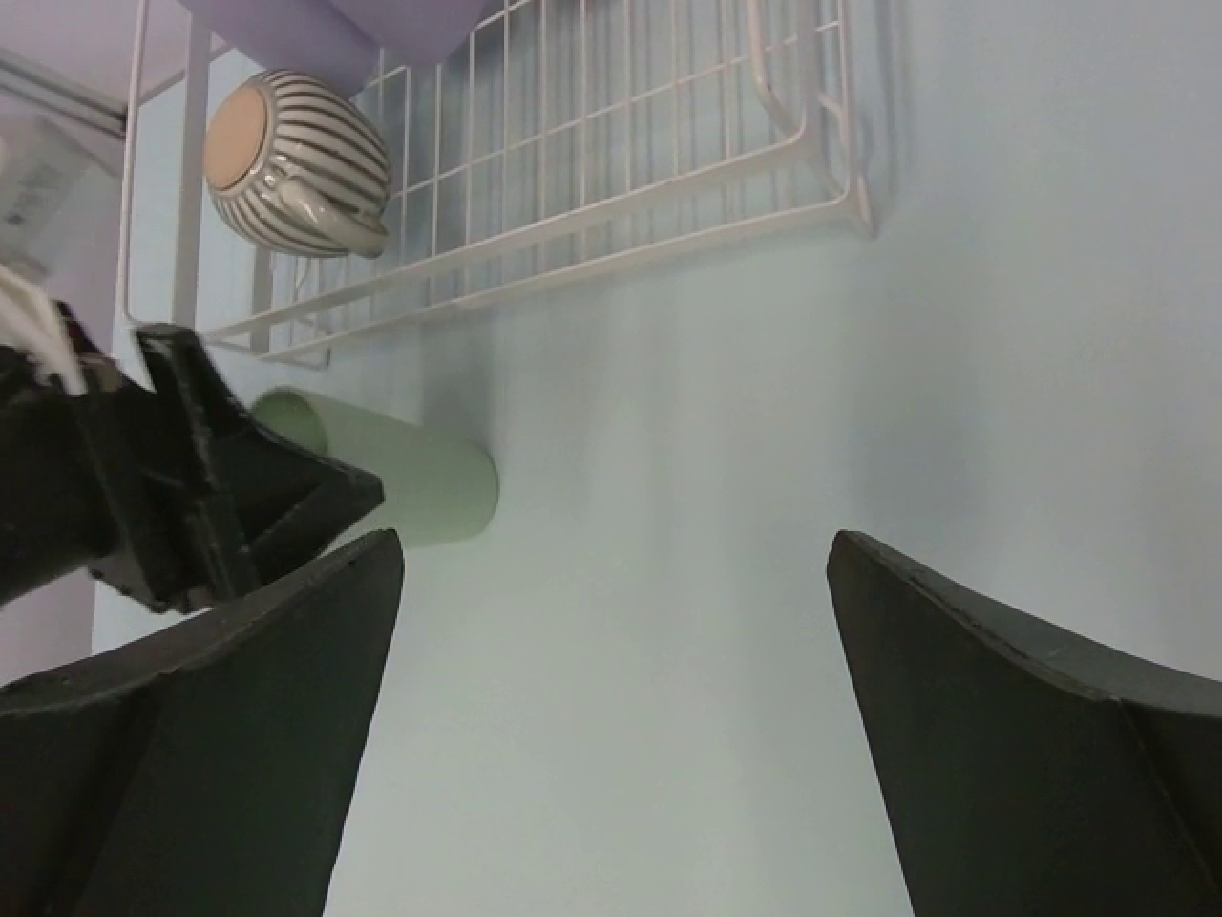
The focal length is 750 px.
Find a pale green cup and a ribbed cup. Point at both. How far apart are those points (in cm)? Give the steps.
Pale green cup: pixel (438, 484), depth ~ 39.4 cm
Ribbed cup: pixel (294, 136), depth ~ 39.4 cm
Offset in the image plane ~ 20.1 cm
Depth offset = 39.4 - 39.4 = 0.0 cm
Distance = sqrt(offset in the image plane**2 + depth offset**2) = sqrt(20.1**2 + 0.0**2) = 20.1 cm
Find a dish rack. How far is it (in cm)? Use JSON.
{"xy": [629, 136], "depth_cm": 40.7}
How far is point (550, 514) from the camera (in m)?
0.416
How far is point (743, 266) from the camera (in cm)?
36.5
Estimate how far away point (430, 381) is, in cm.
47.7
